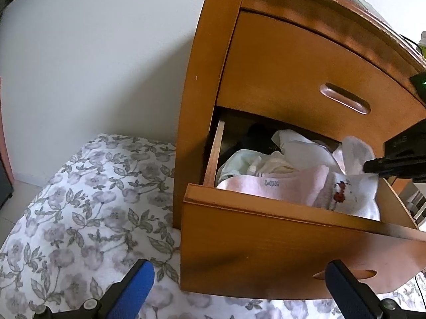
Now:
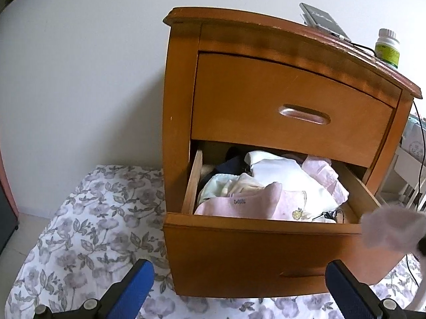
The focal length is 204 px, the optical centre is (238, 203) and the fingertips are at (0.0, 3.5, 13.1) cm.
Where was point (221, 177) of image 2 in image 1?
[247, 153]
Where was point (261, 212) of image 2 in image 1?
[299, 198]
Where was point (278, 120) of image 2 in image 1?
[317, 99]
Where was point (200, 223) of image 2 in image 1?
[230, 202]
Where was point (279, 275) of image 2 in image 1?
[311, 276]
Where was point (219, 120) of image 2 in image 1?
[252, 88]
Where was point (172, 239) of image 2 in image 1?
[191, 219]
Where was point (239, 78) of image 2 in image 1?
[281, 45]
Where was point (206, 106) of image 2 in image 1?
[239, 70]
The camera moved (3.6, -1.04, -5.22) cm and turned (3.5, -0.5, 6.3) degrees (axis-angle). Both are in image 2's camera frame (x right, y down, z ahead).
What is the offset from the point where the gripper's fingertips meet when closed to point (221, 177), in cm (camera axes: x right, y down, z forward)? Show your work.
Same point in image 1: (247, 153)
Lens distortion: small
Corrected for the turn = (247, 153) rotated by (-3.5, 0.5, -6.3) degrees = (244, 165)
Shift in x = 244 - 221 = 23 px
Pixels from centre = 244 - 238 = 6 px
Depth = (focal length * move right - pixels from centre * move ahead) / shift = (204 * 3.6 - 6 * (-5.22)) / 23 = (734.4 - (-31.32)) / 23 = 765.72 / 23 = 33.3 cm
Right of the camera = (x - centre x) * depth / focal length = (221 - 238) * 33.3 / 204 = -2.8 cm
Down from the camera = (y - centre y) * depth / focal length = (177 - 203) * 33.3 / 204 = -4.2 cm
Offset = (right, down, depth) - fingertips = (-2.8, -4.2, 33.3) - (0.0, 3.5, 13.1) = (-2.8, -7.7, 20.2) cm
Is that point where the fingertips would close? no
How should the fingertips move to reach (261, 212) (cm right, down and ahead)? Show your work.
Same point in image 1: (299, 198)
Lens distortion: small
Corrected for the turn = (299, 198) rotated by (-3.5, 0.5, -6.3) degrees = (301, 204)
Shift in x = 301 - 261 = 40 px
Pixels from centre = 301 - 238 = 63 px
Depth = (focal length * move right - pixels from centre * move ahead) / shift = (204 * 3.6 - 63 * (-5.22)) / 40 = (734.4 - (-328.86)) / 40 = 1063.26 / 40 = 26.6 cm
Right of the camera = (x - centre x) * depth / focal length = (261 - 238) * 26.6 / 204 = 3.0 cm
Down from the camera = (y - centre y) * depth / focal length = (212 - 203) * 26.6 / 204 = 1.2 cm
Offset = (right, down, depth) - fingertips = (3.0, 1.2, 26.6) - (0.0, 3.5, 13.1) = (3.0, -2.3, 13.5) cm
Is that point where the fingertips would close? no
